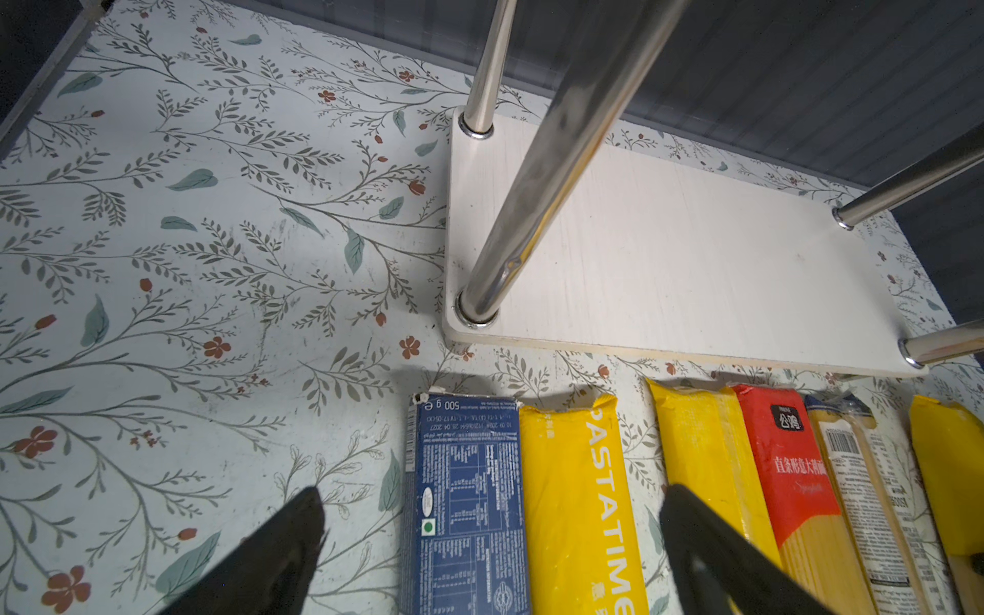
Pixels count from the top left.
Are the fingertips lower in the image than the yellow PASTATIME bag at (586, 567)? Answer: no
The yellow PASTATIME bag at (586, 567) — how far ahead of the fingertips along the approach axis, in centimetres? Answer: ~6.7 centimetres
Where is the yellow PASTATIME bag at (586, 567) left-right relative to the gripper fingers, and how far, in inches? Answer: 2.5 inches to the right
